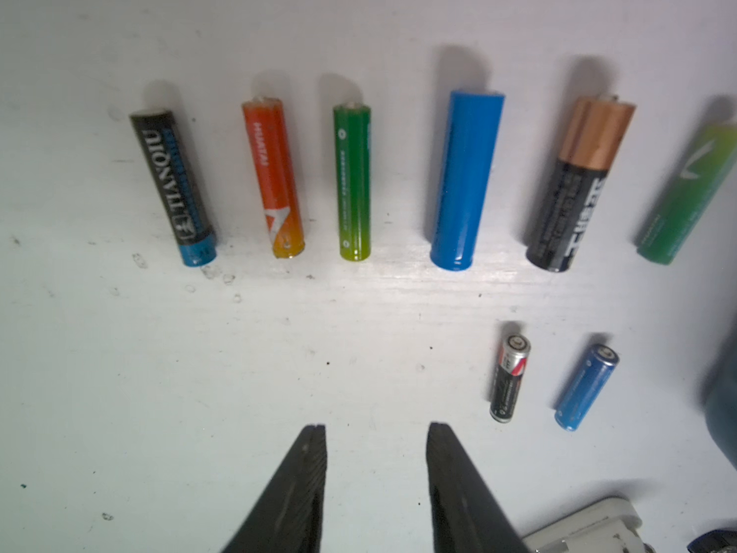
Q1. Which way is the big blue battery at x=466, y=180 from the fingertips, left or right, and how far? I need it in m. Roughly is fine. Use a full sentence.
A1. The left/right gap between the gripper fingers and the big blue battery at x=466, y=180 measures 0.02 m right.

Q2. How far forward is the big blue battery at x=466, y=180, measured from the fingertips along where the gripper points? I need it in m. Roughly is fine. Use a full sentence.
A2. Looking down the gripper's axis, the fingertips are behind the big blue battery at x=466, y=180 by 0.03 m.

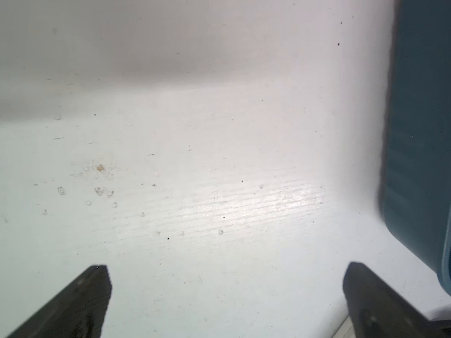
Q3. Which way is the box at x=430, y=90 from the fingertips, left or right, and how far? I need it in m. Roughly is fine. Use a full sentence.
A3. The left/right gap between the gripper fingers and the box at x=430, y=90 measures 0.13 m right.

Q4. How far forward is the box at x=430, y=90, measured from the fingertips along where the gripper points? I need it in m. Roughly is fine. Use a full sentence.
A4. Looking down the gripper's axis, the fingertips are behind the box at x=430, y=90 by 0.09 m.

